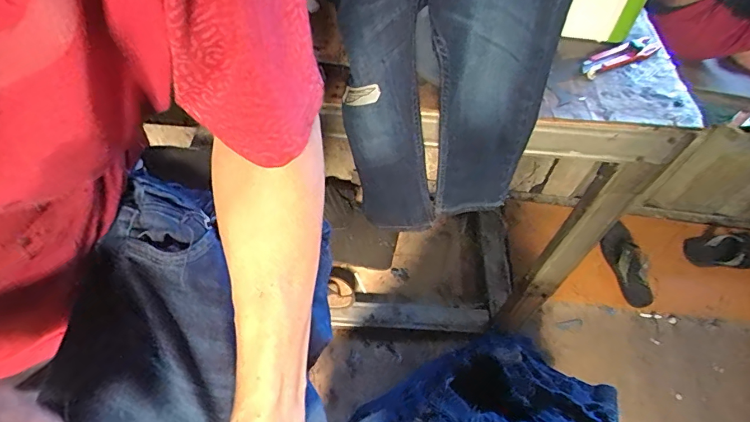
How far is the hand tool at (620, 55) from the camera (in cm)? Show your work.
Edges: (580, 71), (658, 42)
Real size parallel to the image plane ~ 12.8 cm
Size in pixels = sqrt((658 - 580)**2 + (71 - 42)**2) = 83 px
Focal length ~ 450 px
Depth = focal length * real size / size in pixels = 450 * 12.8 / 83 = 69.4 cm
